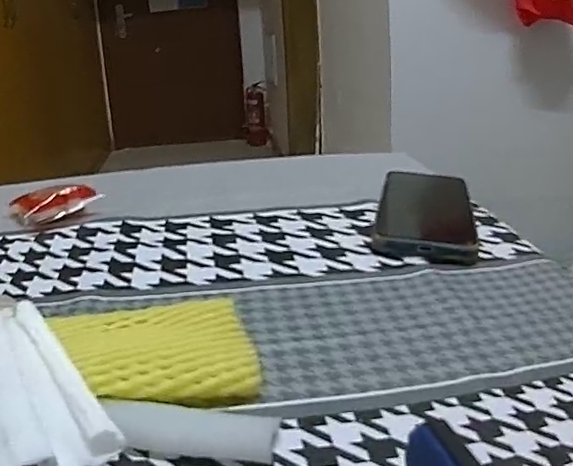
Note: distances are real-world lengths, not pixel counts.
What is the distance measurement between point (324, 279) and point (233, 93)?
368.8 cm

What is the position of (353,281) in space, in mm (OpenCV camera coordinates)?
(42, 29, 316)

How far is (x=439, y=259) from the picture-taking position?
341 mm

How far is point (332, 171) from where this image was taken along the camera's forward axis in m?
0.529

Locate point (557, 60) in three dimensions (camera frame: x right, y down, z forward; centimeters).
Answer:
(82.7, -51.7, 133.3)

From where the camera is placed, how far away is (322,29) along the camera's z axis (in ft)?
6.399

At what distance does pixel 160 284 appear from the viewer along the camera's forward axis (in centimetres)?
31.4

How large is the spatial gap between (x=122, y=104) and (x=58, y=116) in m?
1.288

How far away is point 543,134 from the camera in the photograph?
1.414 metres

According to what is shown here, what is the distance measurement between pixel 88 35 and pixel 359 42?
7.912ft

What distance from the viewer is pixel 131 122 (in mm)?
3780

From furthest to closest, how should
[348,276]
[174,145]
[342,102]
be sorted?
[174,145] → [342,102] → [348,276]

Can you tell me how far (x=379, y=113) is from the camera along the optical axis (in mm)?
1434

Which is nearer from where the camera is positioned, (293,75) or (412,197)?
(412,197)

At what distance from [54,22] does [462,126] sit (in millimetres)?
2177

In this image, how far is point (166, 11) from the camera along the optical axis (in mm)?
3507

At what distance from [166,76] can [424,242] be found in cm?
367.9

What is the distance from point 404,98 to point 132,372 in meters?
1.254

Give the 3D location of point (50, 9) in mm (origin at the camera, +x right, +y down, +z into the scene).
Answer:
(-1185, -1215, 2347)

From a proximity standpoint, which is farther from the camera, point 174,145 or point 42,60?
point 174,145

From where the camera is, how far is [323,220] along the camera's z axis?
41.0 cm

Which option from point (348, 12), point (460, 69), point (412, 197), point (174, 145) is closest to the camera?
point (412, 197)

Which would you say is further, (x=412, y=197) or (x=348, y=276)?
(x=412, y=197)
